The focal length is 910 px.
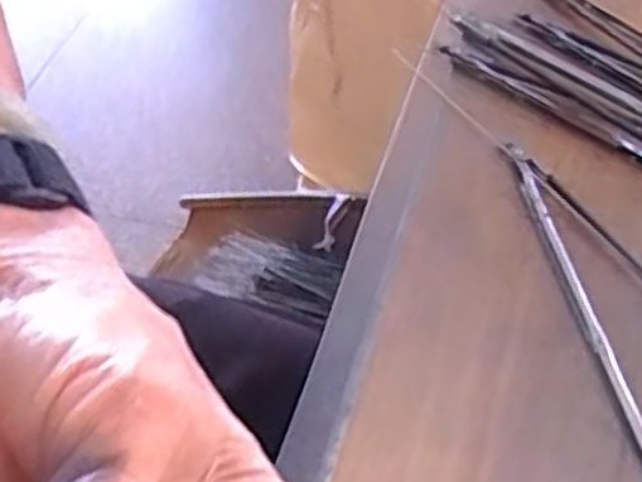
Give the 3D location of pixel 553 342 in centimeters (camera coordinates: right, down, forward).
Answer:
(7.4, 3.2, 28.3)

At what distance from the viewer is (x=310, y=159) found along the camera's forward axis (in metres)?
1.196

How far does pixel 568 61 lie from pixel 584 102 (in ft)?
0.085

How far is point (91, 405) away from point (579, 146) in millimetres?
236

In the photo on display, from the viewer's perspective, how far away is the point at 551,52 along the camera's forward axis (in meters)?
0.375

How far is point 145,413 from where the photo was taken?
0.528 feet

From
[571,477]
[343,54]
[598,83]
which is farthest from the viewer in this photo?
[343,54]

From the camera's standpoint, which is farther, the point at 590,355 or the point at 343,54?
the point at 343,54

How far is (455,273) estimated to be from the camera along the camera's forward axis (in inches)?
11.99

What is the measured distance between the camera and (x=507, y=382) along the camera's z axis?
274 mm

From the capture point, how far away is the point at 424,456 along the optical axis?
0.257 metres

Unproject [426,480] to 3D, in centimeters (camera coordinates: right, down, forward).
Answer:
(3.0, 6.7, 25.1)

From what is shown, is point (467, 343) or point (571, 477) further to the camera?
point (467, 343)

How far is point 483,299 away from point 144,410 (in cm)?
15.9

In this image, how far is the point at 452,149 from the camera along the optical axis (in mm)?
345

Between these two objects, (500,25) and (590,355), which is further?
(500,25)

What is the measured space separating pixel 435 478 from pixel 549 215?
0.109 metres

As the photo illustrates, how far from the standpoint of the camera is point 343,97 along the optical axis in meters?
1.052

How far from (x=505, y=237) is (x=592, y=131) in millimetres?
65

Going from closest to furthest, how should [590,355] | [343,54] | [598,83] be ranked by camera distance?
[590,355], [598,83], [343,54]

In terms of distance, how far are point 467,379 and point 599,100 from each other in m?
0.140

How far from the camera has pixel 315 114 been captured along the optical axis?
113.3cm

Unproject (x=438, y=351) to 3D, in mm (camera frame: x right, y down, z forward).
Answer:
(37, 35, 283)
